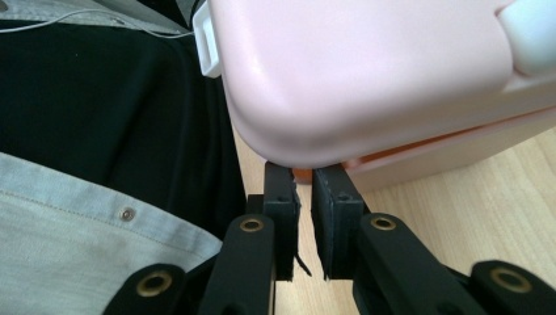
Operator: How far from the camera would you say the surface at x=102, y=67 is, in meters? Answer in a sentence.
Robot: From the lens, the surface at x=102, y=67 is about 0.240 m away.
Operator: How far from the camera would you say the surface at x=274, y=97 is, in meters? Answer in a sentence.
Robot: From the lens, the surface at x=274, y=97 is about 0.075 m away.
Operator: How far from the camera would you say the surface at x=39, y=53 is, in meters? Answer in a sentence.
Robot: From the lens, the surface at x=39, y=53 is about 0.212 m away.
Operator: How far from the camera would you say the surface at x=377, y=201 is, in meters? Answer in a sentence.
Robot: From the lens, the surface at x=377, y=201 is about 0.224 m away.
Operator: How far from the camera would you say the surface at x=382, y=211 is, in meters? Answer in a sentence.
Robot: From the lens, the surface at x=382, y=211 is about 0.222 m away.
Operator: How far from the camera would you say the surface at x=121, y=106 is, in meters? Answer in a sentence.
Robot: From the lens, the surface at x=121, y=106 is about 0.237 m away.
